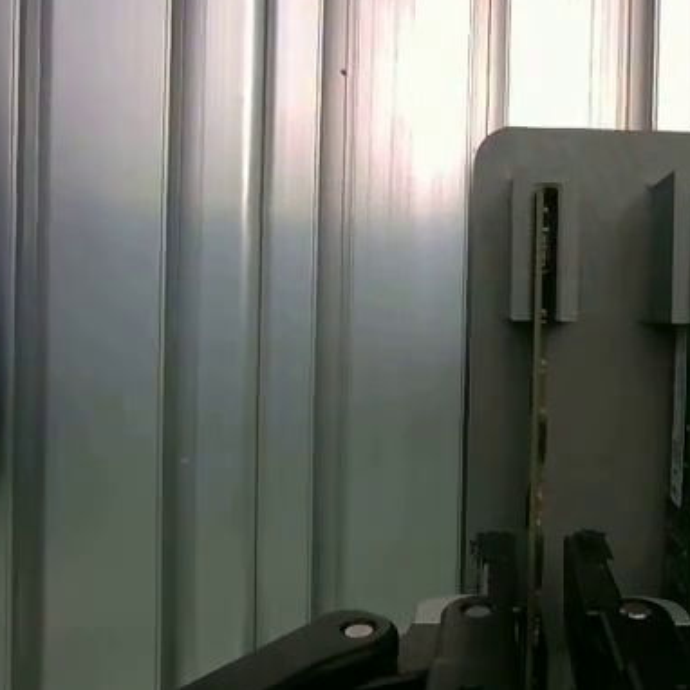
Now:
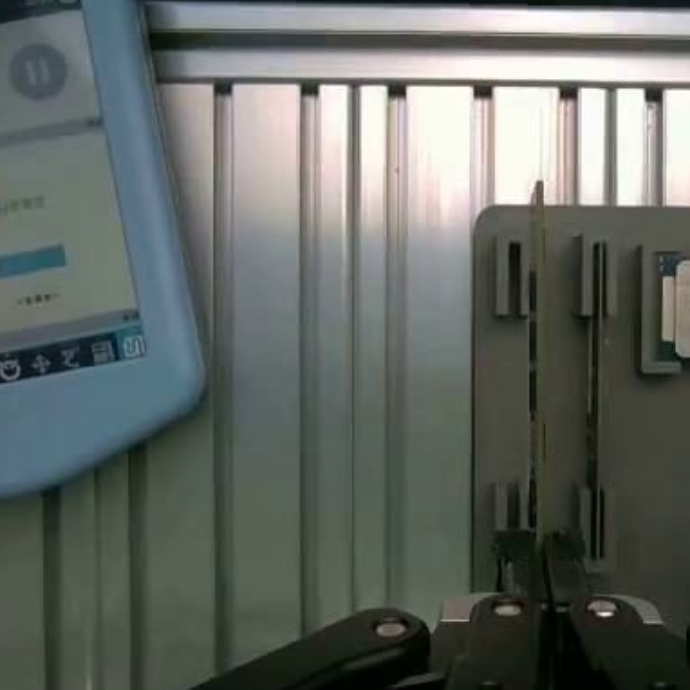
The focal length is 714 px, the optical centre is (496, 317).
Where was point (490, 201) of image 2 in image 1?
[501, 124]
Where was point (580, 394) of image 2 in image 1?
[656, 466]
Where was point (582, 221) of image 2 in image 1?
[668, 156]
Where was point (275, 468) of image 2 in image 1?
[120, 585]
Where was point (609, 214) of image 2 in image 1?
out of view
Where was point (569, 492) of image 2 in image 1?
hidden
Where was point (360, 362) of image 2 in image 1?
[271, 401]
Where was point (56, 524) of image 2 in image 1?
out of view
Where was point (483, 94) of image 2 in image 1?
out of view
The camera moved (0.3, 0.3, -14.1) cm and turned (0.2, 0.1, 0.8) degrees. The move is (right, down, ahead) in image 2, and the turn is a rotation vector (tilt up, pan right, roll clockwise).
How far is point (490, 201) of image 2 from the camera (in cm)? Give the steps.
Same point in image 1: (501, 124)
Lens distortion: small
Corrected for the turn = (501, 124) rotated by (-0.2, -0.1, -0.8) degrees = (497, 127)
Parallax in y = 127 - 201 = -74 px
Pixels from centre = 127 - 317 = -190 px
Depth = (focal length · move down - pixels from centre · move ahead) / parallax = (714 · 0.3 - (-190) · (-14.1)) / (-74) = (214.2 - 2679) / (-74) = -2464.8 / (-74) = 33.3 cm
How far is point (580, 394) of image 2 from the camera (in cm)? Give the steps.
Same point in image 1: (656, 466)
Lens distortion: small
Corrected for the turn = (656, 466) rotated by (-0.2, -0.1, -0.8) degrees = (657, 466)
Parallax in x = 657 - 580 = 77 px
Pixels from centre = 657 - 496 = 161 px
Depth = (focal length · move right - pixels from centre · move ahead) / parallax = (714 · 0.3 - 161 · (-14.1)) / 77 = (214.2 - (-2270.1)) / 77 = 2484.3 / 77 = 32.3 cm
